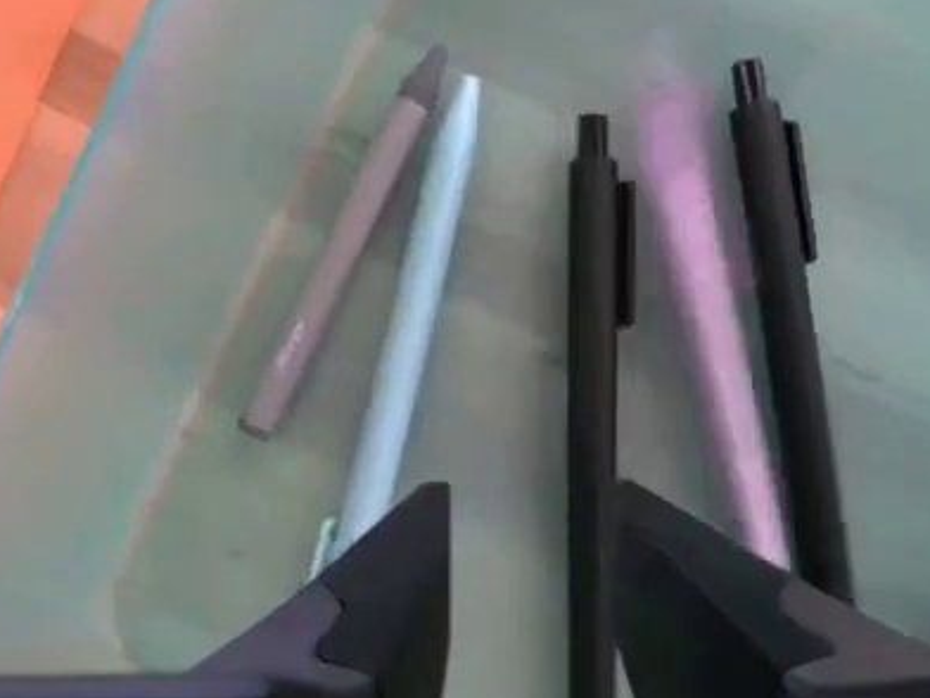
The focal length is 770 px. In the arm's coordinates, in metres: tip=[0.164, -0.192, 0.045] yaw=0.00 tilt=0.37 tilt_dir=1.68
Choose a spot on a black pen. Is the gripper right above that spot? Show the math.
Black pen: at (591, 404)
Where the gripper would land: (524, 469)
Error right in the picture ≈ 0.014 m
Error up in the picture ≈ 0.014 m
Picture right, in the arm's axes = (cos(yaw), sin(yaw)) = (cos(0.00), sin(0.00)) = (1.000, 0.000)
Picture up, in the arm's axes = (-sin(yaw), cos(yaw)) = (0.000, 1.000)
Move = error right * picture right + error up * picture up = 0.014 * (1.000, 0.000) + 0.014 * (0.000, 1.000) = (0.014, 0.014) m
Target = tip + move = (0.164, -0.192) + (0.014, 0.014) = (0.178, -0.178) m
Distance to move = sqrt(0.014^2 + 0.014^2) = 0.01980 m
Lined up (within 0.02 m)? 0.01980 < 0.02, so yes
